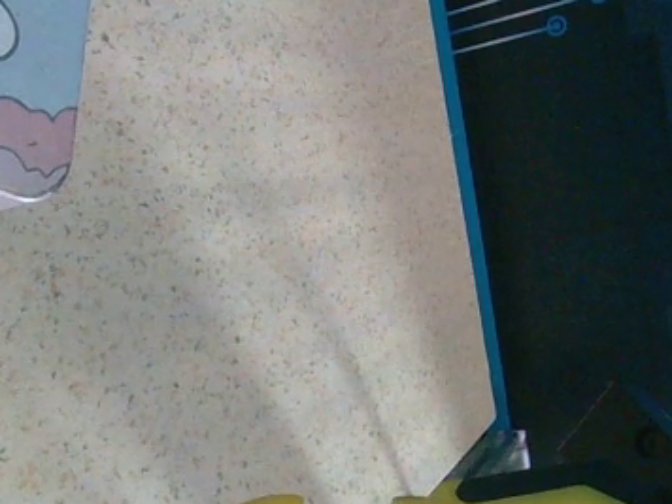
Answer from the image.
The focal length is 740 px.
**I need the actual distance from the spot at <384, 363> to the spot at <302, 495>, not the on-screen one. Give it in centimetres.**
approximately 12.3cm

**I need the actual distance from the spot at <620, 493> to the spot at <67, 291>, not the on-screen one. Give it in centimetres.**
approximately 20.1cm

**I need the actual distance from the spot at <563, 318> to the spot at <369, 191>, not the on-screen one. Give it in centimetres.**
approximately 28.6cm

**Okay, how far behind the spot at <620, 493> does the spot at <384, 363> sit? Give it in centimetres.**
approximately 34.0cm

**Which has the larger distance to the camera, the spot at <563, 318> or the spot at <338, 301>?**
the spot at <563, 318>

